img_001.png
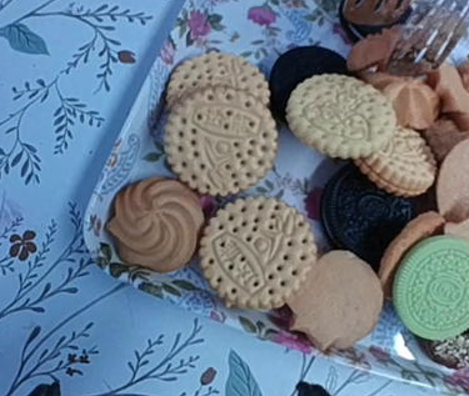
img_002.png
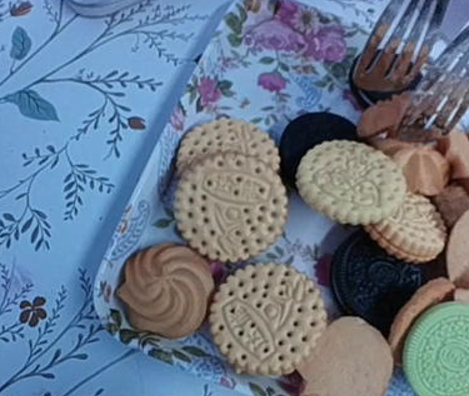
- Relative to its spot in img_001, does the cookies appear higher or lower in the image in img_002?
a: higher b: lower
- b: lower
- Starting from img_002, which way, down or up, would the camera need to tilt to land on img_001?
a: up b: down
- b: down
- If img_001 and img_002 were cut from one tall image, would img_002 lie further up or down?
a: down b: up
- b: up
